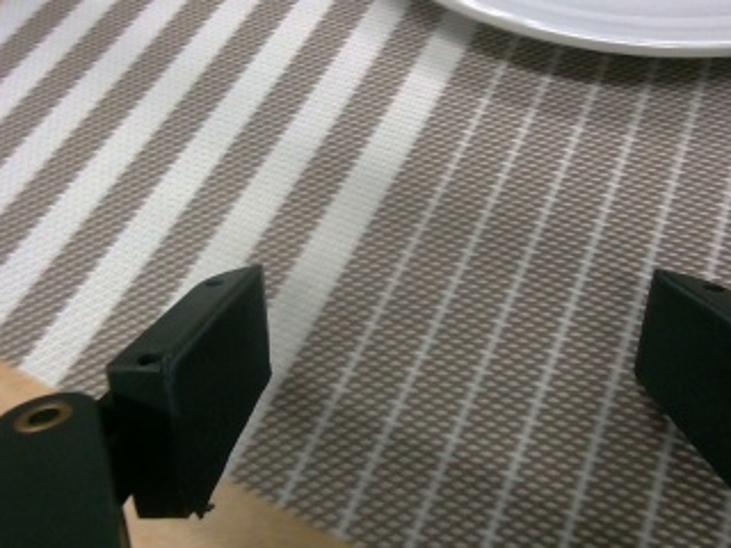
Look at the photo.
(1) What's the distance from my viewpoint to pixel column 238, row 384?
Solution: It's 82 mm away.
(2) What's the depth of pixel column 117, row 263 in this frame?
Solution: I'd estimate 126 mm.
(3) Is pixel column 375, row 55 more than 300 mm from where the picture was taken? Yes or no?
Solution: No.
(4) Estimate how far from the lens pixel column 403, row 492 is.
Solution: 96 mm or so.
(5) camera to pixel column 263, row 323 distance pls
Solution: Pixel column 263, row 323 sits about 92 mm away.
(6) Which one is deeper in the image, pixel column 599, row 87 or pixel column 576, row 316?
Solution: My answer is pixel column 599, row 87.
